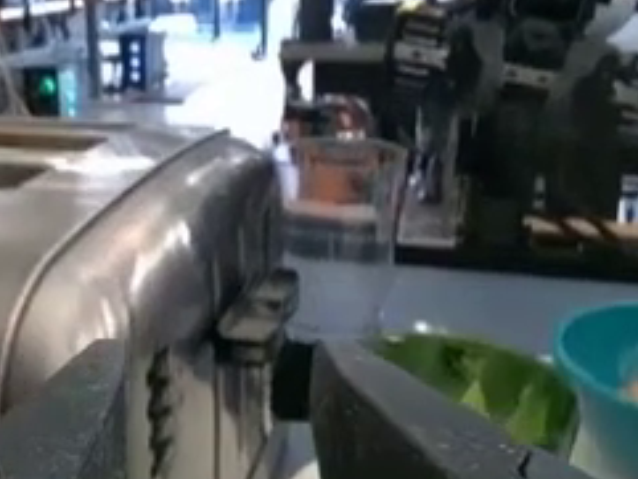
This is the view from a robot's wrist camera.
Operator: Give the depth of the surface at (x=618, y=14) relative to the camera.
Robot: Approx. 588 mm
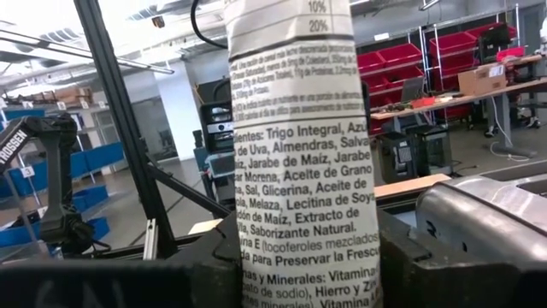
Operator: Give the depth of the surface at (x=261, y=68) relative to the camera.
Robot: Approx. 67 mm
